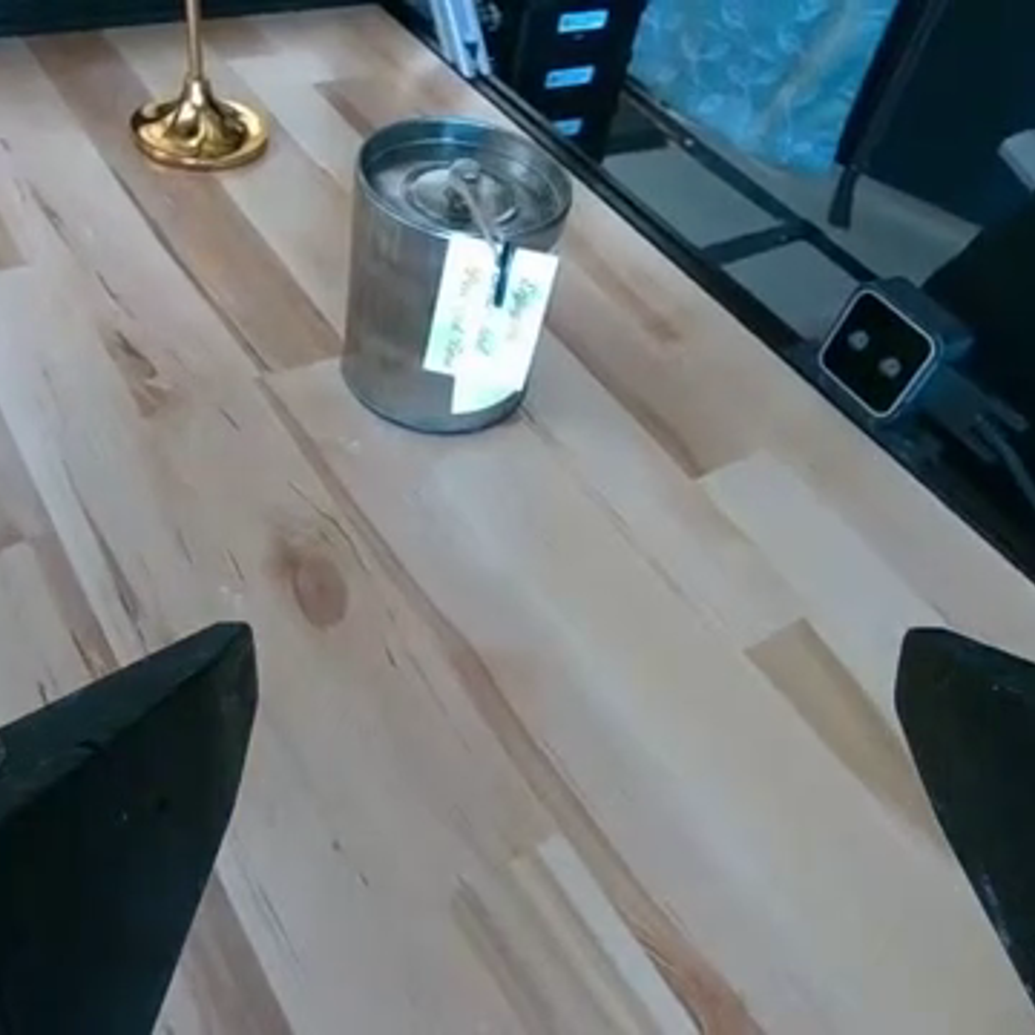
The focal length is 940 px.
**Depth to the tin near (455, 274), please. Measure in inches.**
The depth is 12.2 in.

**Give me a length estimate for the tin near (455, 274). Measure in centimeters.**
around 11.7 cm

